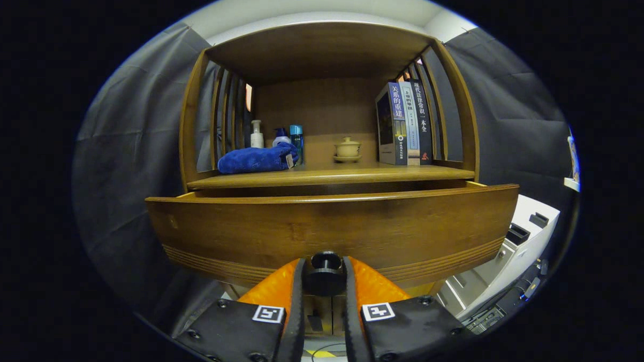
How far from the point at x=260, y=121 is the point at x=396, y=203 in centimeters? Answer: 56.7 centimetres
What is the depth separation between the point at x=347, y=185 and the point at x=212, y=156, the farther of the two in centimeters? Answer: 9.3 centimetres
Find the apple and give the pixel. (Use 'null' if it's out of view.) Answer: null
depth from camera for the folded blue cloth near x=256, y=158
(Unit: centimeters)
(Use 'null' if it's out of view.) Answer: 36.2 centimetres
